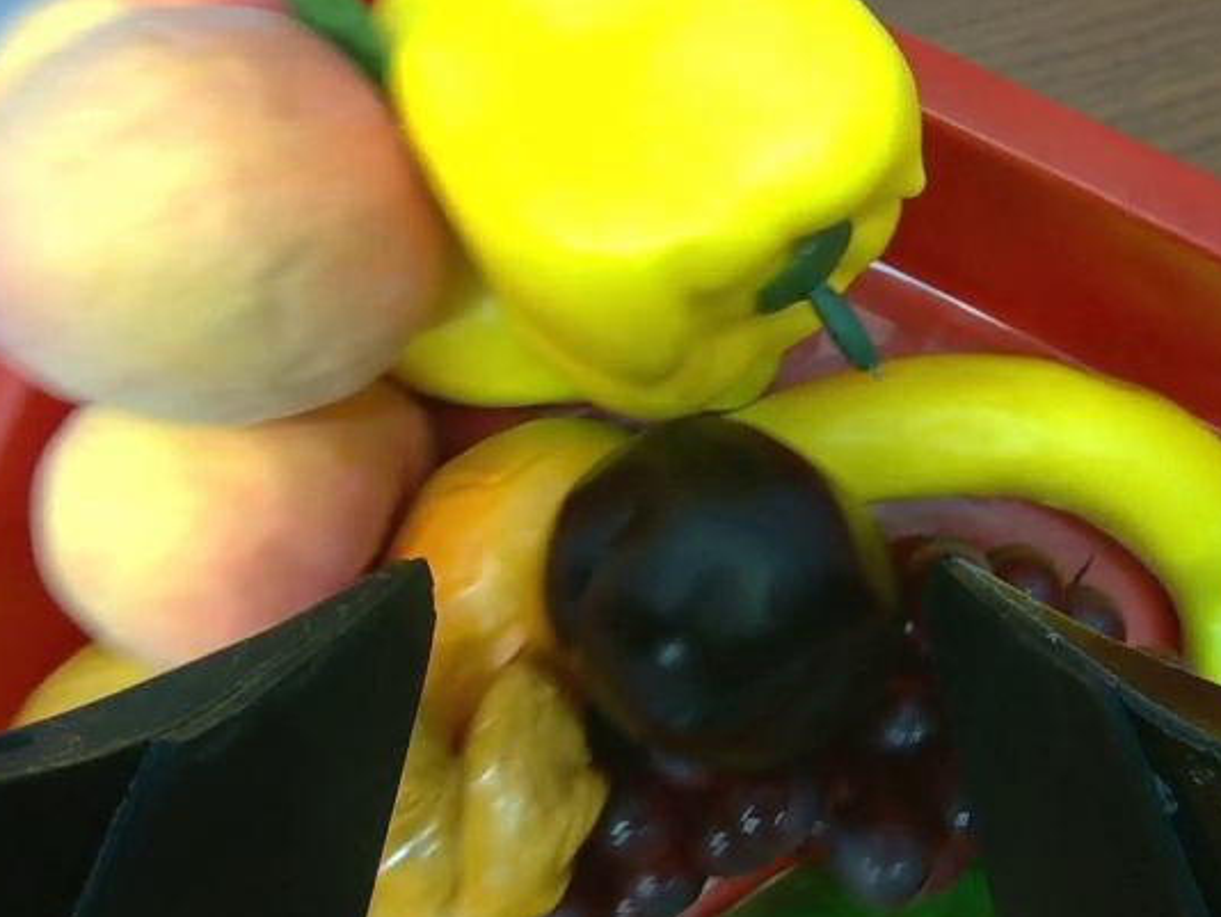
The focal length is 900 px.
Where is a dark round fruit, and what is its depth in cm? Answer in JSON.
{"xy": [723, 593], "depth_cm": 14.0}
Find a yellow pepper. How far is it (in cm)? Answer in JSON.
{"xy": [643, 136], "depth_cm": 12.2}
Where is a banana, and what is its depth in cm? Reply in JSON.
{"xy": [1055, 444], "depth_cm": 19.8}
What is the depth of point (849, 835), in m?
0.167
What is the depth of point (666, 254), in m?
0.124
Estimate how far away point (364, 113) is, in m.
0.132
